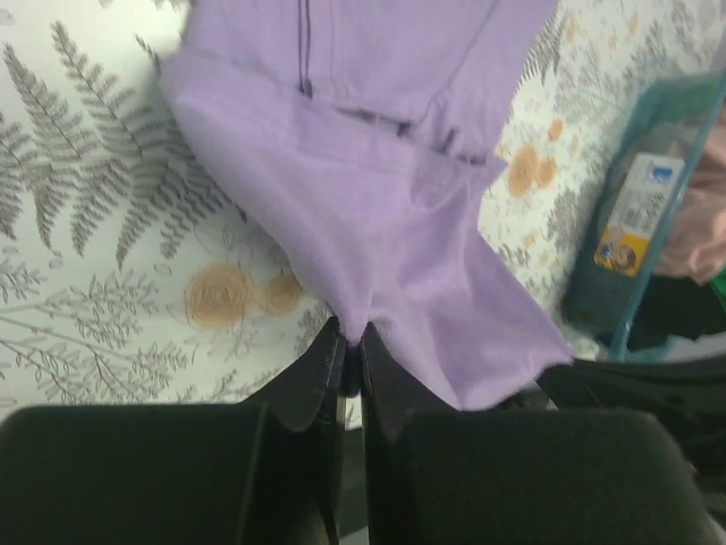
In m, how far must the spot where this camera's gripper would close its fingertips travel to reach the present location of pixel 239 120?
0.114

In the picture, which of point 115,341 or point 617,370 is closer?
point 115,341

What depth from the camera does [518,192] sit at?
0.405 m

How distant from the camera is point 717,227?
419 mm

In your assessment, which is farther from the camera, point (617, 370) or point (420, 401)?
point (617, 370)

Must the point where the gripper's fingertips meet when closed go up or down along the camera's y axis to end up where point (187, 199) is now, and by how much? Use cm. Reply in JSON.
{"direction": "up", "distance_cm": 5.7}

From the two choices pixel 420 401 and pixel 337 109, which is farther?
pixel 337 109

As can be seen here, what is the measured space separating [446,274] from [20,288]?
9.42 inches

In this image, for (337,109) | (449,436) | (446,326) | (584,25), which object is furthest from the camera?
(584,25)

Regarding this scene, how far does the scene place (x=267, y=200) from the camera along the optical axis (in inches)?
7.74

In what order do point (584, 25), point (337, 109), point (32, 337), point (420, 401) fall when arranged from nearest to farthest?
1. point (420, 401)
2. point (32, 337)
3. point (337, 109)
4. point (584, 25)

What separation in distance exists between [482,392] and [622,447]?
22.9 centimetres

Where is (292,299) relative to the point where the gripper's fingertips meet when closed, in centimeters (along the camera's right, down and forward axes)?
(-3.8, -0.4, 13.3)

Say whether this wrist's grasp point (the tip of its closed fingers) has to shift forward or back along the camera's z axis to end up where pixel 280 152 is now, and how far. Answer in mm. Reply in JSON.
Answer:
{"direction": "forward", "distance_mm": 73}

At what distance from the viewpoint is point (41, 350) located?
20.2cm

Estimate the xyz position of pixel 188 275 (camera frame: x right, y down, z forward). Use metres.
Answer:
(-0.087, -0.001, 0.234)

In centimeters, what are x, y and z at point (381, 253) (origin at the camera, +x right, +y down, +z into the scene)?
(1.8, -1.5, 28.5)

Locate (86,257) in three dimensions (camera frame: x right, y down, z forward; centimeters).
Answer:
(-12.2, -0.9, 20.1)

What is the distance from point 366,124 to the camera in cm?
26.0

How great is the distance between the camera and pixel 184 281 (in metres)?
0.234

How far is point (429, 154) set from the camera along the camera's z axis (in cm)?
30.1

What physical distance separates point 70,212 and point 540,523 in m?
0.216

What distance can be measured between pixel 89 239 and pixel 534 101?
13.75 inches

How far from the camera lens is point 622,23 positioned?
42.0 cm

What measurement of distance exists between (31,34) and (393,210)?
0.201 m

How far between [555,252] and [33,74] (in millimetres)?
473

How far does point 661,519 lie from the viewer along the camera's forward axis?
2.9 cm
